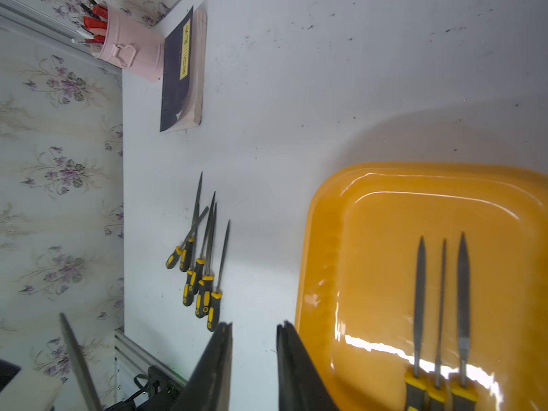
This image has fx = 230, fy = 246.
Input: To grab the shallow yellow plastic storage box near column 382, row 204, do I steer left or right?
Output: Looks like right.
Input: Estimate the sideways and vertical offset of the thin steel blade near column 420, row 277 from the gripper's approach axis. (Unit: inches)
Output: It's 6.1 in to the right and 2.4 in down.
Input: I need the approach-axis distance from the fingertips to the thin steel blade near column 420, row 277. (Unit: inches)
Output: Approx. 3.9 in.
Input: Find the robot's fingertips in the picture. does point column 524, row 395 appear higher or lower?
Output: In the picture, point column 524, row 395 appears lower than the robot's fingertips.
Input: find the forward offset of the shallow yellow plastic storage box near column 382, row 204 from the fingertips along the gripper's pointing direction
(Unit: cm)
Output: I'd say 14.5 cm.
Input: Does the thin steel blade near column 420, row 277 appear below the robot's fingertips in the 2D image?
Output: No.
